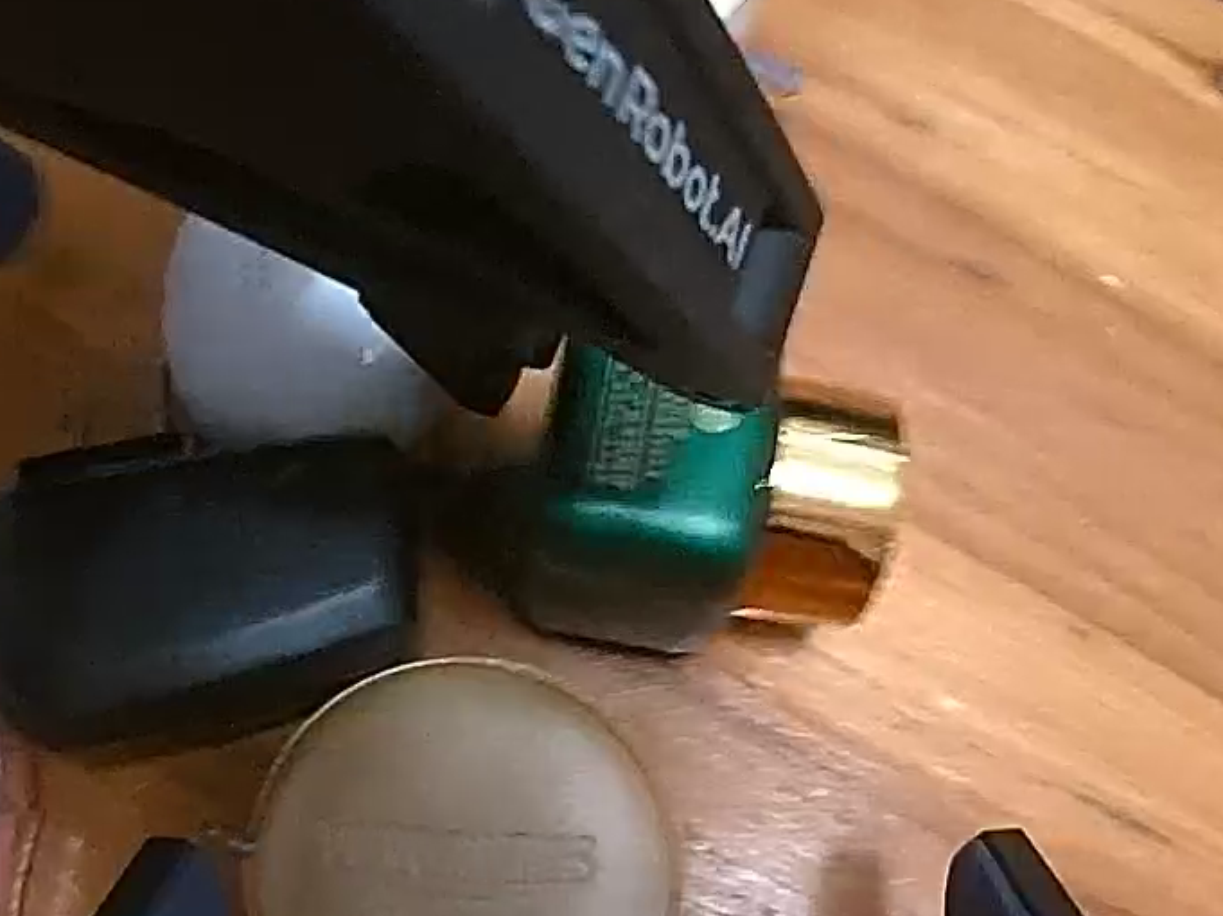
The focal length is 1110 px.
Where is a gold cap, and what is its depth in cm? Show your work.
Location: (837, 446)
Endpoints: (805, 623), (853, 393)
Apparent size = √((853 - 805)² + (623 - 393)²) = 235 px
Real size ≈ 2.9 cm
Depth = focal length × real size / apparent size = 1110 × 2.9 / 235 = 13.7 cm
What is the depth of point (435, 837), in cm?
12.5
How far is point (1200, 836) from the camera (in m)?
0.146
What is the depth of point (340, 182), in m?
0.064
